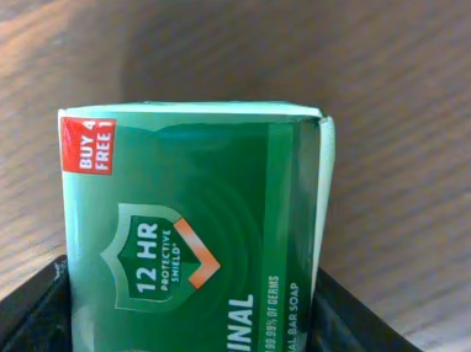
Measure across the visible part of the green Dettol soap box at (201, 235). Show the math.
Actual size: about 4.8 cm
Opposite edges: (67, 235), (321, 235)
Size in pixels = 321 - 67 = 254 px
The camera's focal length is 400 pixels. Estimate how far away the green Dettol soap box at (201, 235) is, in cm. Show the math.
Distance = focal length * actual size / size in pixels = 400 * 4.8 / 254 = 7.6 cm
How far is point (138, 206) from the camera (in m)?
0.07
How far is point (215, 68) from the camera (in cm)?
11.1
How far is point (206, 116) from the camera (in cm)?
6.9
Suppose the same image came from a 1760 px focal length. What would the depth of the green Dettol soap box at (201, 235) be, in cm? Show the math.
Distance = focal length * actual size / size in pixels = 1760 * 4.8 / 254 = 33.3 cm
